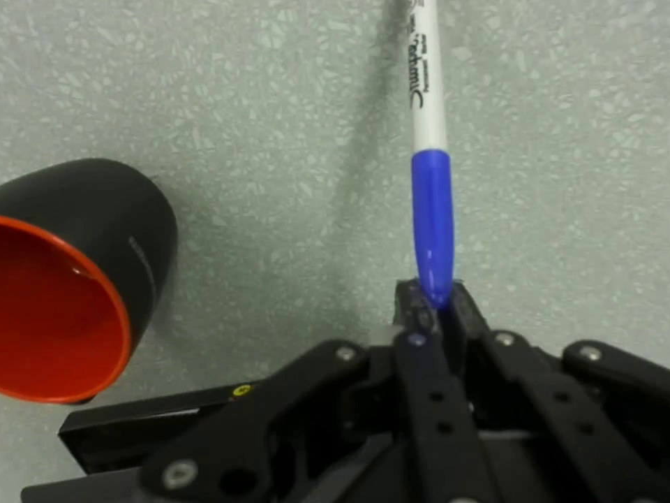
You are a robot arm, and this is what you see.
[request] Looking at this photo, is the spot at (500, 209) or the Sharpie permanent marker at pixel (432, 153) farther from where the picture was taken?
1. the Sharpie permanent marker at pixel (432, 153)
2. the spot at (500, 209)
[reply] 2
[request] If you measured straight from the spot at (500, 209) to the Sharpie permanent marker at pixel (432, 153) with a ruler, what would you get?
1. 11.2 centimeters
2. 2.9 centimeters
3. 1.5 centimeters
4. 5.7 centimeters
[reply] 1
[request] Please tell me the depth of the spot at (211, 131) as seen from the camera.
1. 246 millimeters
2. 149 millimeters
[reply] 1
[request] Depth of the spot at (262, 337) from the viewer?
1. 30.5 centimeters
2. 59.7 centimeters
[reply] 1
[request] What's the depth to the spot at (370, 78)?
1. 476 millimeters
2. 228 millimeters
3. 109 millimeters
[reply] 2
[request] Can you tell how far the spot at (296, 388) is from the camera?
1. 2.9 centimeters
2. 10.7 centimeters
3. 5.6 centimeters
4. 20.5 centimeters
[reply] 2
